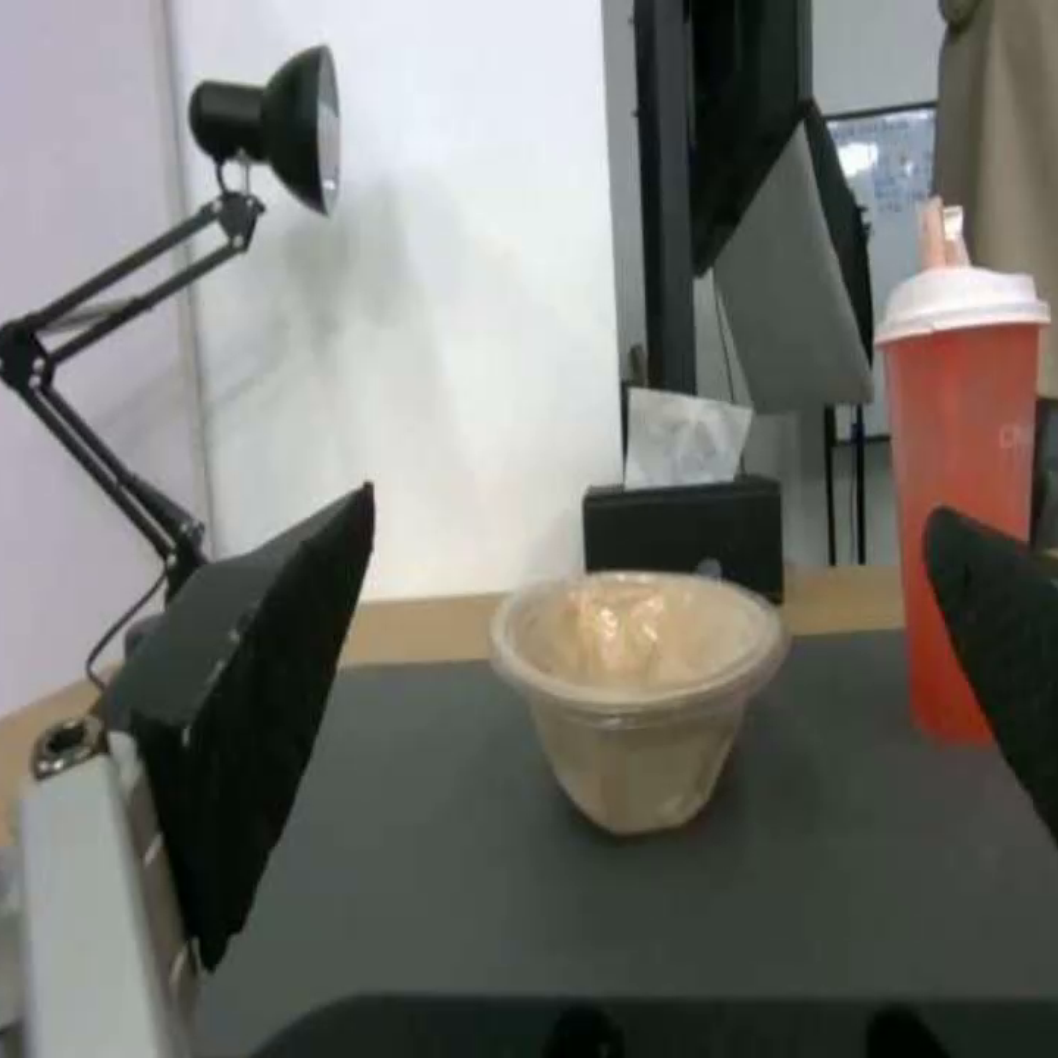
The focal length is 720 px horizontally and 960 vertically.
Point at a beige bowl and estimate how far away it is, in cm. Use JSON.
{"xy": [688, 641], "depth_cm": 43.4}
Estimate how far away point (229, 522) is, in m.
0.92
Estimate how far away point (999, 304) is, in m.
0.36
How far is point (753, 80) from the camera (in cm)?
85.3
